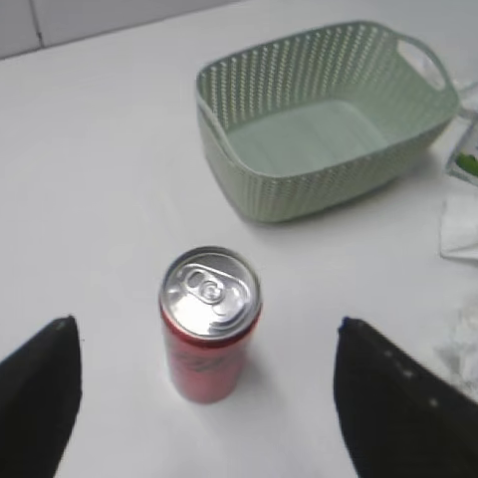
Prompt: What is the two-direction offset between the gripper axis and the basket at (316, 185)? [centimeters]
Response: Right: 9.3 centimeters; down: 3.8 centimeters.

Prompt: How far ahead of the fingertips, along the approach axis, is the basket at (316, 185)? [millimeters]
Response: Approx. 290 millimeters.

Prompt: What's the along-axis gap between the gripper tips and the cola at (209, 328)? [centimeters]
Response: Approx. 9.9 centimeters.

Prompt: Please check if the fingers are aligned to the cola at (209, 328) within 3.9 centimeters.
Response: No.

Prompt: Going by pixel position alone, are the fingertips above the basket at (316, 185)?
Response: No.

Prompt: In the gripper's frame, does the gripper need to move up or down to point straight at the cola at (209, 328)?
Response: Down.

